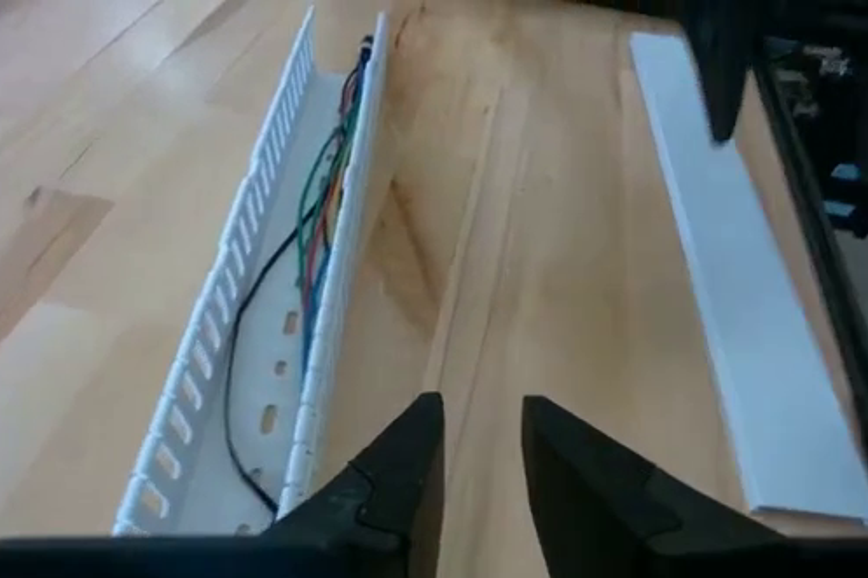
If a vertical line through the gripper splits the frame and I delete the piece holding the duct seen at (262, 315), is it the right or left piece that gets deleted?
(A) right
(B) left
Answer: B
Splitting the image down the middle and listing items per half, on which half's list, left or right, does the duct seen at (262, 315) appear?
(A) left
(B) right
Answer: A
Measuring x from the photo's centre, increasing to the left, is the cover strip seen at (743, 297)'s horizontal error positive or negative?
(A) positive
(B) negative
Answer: B
